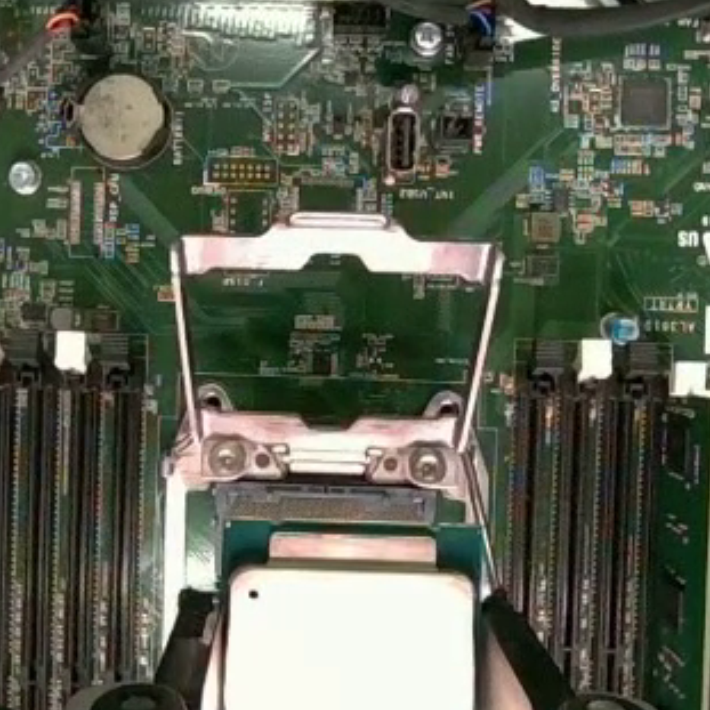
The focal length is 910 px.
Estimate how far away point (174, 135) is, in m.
0.22
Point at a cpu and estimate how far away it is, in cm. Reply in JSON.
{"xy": [345, 690], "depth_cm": 14.8}
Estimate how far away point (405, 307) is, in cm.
21.6
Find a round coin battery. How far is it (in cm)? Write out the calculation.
Pixel: (122, 115)
Endpoints: (86, 82), (157, 153)
Span in pixels = √((157 - 86)² + (153 - 82)²) = 100 px
Real span ≈ 2.4 cm
Distance from the camera = focal length · real span / span in pixels = 910 · 2.4 / 100 = 21.8 cm
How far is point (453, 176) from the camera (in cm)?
21.6
